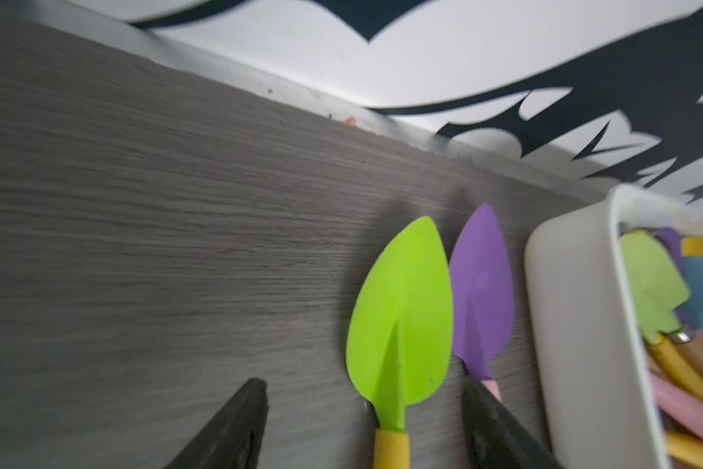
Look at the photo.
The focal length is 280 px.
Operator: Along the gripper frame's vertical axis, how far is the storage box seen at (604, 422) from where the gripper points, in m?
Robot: 0.089 m down
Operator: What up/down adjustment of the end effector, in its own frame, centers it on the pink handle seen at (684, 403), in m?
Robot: 0.126 m down
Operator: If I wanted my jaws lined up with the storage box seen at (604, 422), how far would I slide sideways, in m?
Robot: 0.157 m to the right
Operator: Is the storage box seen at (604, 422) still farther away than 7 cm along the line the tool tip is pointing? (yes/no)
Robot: no
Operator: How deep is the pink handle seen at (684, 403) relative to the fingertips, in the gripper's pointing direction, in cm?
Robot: about 8.1 cm
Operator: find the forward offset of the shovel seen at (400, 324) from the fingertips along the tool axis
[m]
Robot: about 0.061 m
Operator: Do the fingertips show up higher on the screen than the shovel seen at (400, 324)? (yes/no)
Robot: no
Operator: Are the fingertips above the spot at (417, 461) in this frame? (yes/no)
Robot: yes
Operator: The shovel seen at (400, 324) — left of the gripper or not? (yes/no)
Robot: no
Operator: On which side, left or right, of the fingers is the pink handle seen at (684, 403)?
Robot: right
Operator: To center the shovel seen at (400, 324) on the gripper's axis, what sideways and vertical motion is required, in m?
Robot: 0.025 m to the right, then 0.027 m down
